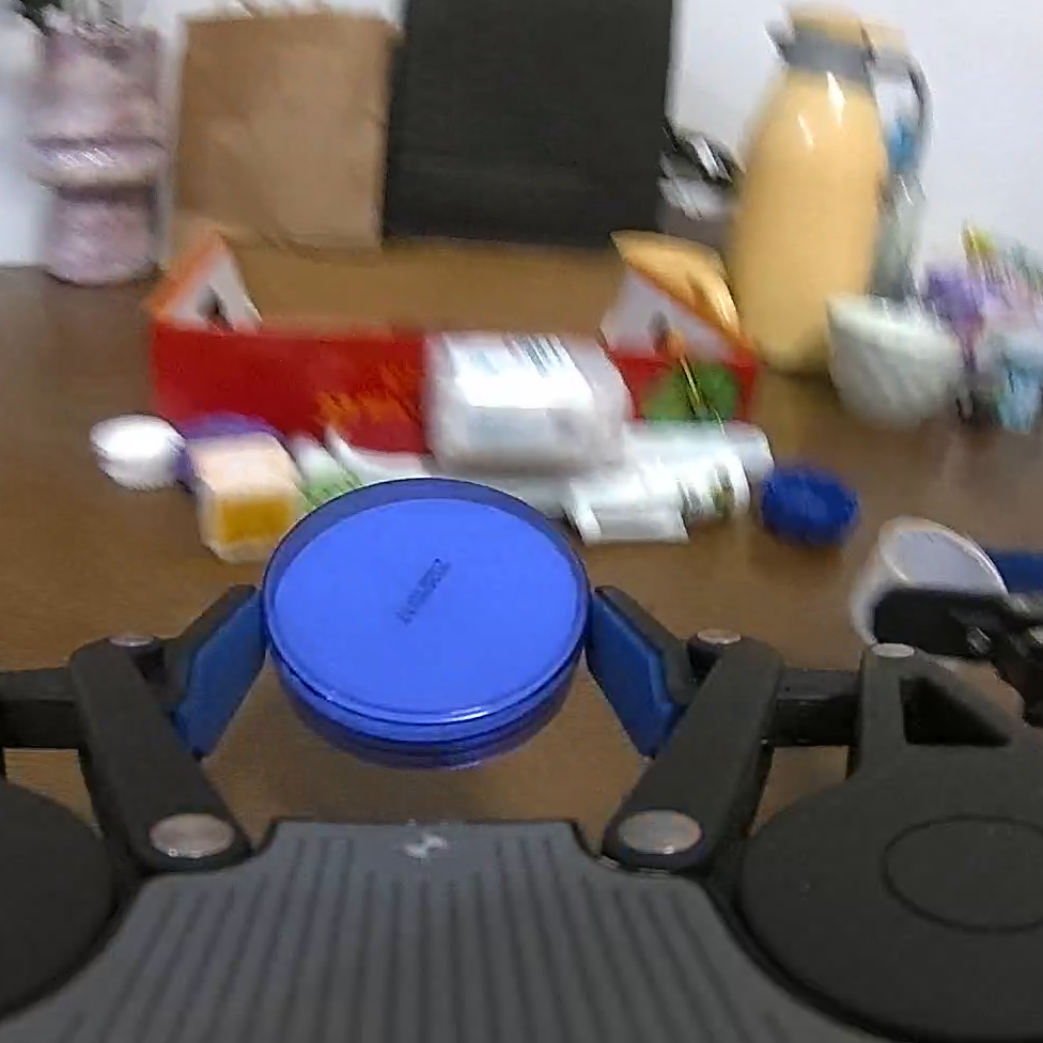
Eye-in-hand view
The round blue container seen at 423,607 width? ~0.055 m.
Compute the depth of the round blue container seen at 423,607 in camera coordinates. ~0.134 m.
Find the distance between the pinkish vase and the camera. ~0.631 m.
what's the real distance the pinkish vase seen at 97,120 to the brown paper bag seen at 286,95 ~0.177 m.
